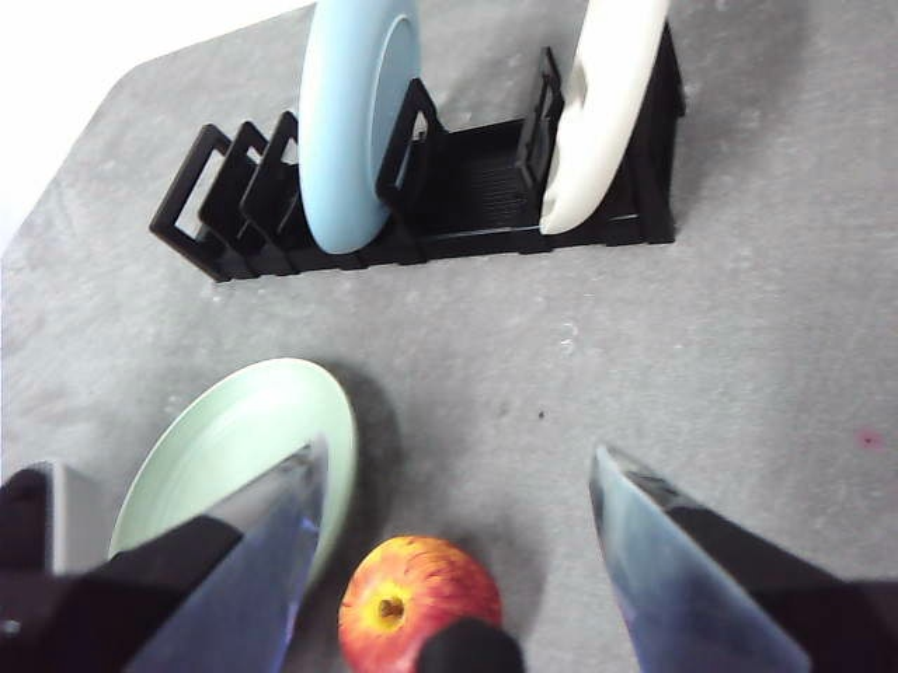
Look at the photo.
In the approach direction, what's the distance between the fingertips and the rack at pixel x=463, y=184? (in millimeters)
376 mm
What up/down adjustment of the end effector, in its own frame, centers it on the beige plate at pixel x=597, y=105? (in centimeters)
6.6 cm up
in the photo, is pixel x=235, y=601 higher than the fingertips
No
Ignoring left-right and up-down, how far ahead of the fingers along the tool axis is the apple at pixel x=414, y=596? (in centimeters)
10.2 cm
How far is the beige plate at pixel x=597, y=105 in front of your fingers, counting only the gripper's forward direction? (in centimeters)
18.3 cm
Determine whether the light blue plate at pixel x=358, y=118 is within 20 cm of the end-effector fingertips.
No
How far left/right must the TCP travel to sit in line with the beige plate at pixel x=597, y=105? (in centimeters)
6.1 cm to the right
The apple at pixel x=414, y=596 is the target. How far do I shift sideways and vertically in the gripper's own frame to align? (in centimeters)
2.0 cm to the left; 13.5 cm down
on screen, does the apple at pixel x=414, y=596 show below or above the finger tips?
Below
